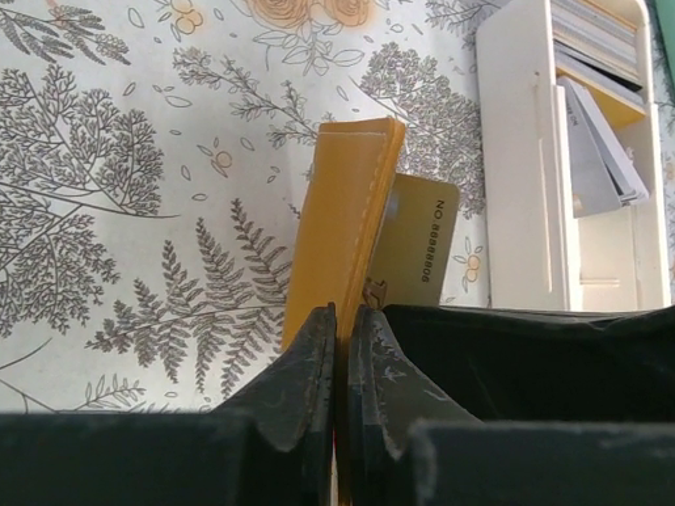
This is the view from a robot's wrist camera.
Comparing how far the point at (653,303) and the point at (161,243) are from the camera, the farther is the point at (653,303).
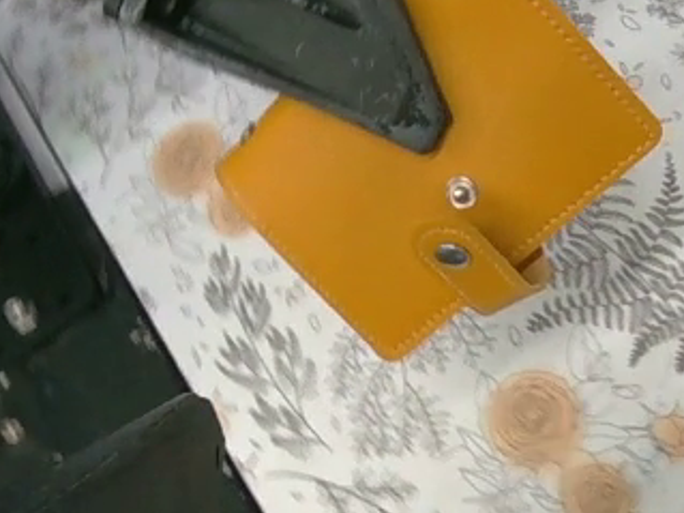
Comparing how far the point at (575,421) and the point at (610,80) are from the camera, the farther is the point at (575,421).
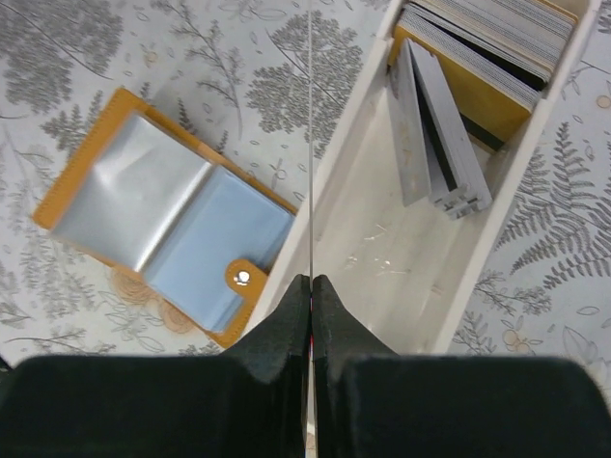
Comparing how far the point at (263,245) and the point at (50,50) are from the camera, the farther is the point at (50,50).
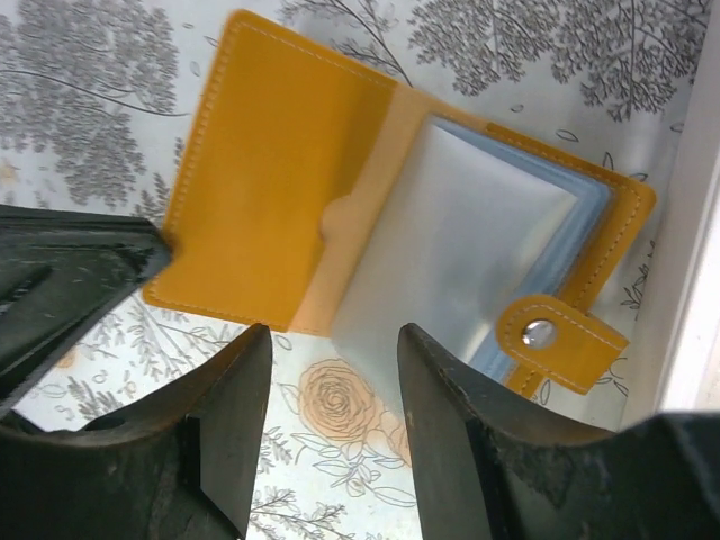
Comparing how far the point at (629,302) and the point at (233,89) are from the camera, the farther is the point at (629,302).
